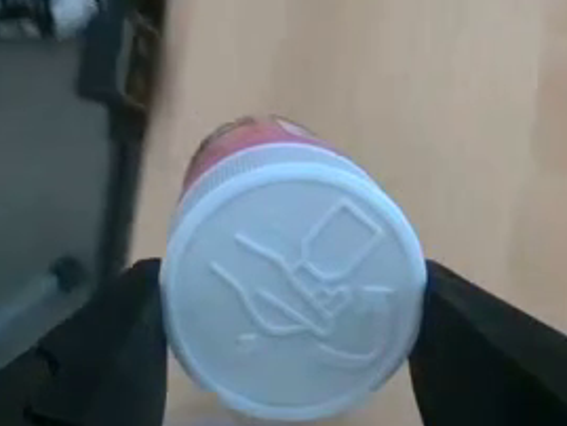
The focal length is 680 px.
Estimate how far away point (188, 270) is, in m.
0.095
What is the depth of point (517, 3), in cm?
21.3
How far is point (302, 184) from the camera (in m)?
0.093
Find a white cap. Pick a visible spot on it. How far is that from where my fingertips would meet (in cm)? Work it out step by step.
Where the fingertips would meet: pixel (296, 286), depth ≈ 10.9 cm
White cap: pixel (291, 279), depth ≈ 9.5 cm
Ahead = object depth - fingertip depth = 9.5 - 10.9 = -1.4 cm
Right of the fingertips ≈ -0.2 cm
Down from the fingertips ≈ -0.3 cm
Distance = √(ahead² + right² + down²) = √((-1.4)² + (-0.2)² + (-0.3)²) = 1.4 cm
